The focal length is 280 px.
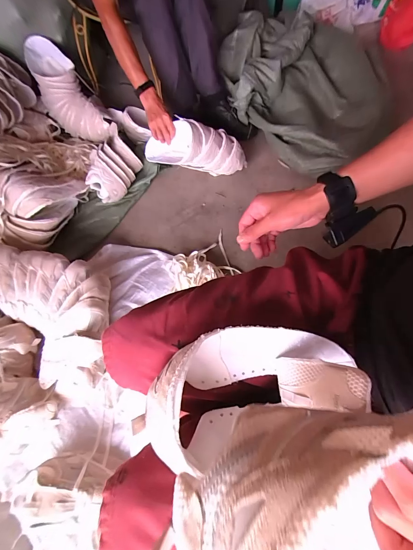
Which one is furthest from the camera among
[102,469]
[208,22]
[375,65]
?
[375,65]

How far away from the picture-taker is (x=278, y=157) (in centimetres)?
108.2

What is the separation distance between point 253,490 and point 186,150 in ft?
3.581

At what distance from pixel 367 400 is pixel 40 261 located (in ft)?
2.642

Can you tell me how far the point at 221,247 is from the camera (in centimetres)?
96.3

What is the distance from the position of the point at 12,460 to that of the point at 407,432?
2.635 ft

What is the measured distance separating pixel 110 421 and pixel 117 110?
3.871 ft

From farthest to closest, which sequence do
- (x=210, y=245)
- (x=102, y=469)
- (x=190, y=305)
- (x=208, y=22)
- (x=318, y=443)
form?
(x=208, y=22) > (x=210, y=245) > (x=102, y=469) > (x=190, y=305) > (x=318, y=443)

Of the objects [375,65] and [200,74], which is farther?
[375,65]

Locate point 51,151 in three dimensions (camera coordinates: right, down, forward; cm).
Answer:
(-58.9, -47.2, 107.6)

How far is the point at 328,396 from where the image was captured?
0.927ft

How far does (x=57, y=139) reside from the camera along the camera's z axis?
3.889ft

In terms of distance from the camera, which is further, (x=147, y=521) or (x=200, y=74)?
(x=200, y=74)

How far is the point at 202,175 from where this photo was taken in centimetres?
111.9

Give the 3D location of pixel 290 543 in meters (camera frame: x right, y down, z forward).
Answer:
(0.033, 0.107, 0.112)

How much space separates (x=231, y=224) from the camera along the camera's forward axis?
3.296ft

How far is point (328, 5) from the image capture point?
58.21 inches

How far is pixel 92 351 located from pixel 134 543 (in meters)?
0.450

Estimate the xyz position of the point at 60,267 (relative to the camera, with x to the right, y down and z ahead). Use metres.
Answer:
(-0.407, -0.020, 0.786)

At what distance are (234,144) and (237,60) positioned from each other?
22.19 inches

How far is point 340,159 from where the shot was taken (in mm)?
963

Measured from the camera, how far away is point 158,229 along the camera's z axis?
3.369ft

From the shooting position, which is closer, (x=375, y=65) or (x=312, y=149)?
(x=312, y=149)
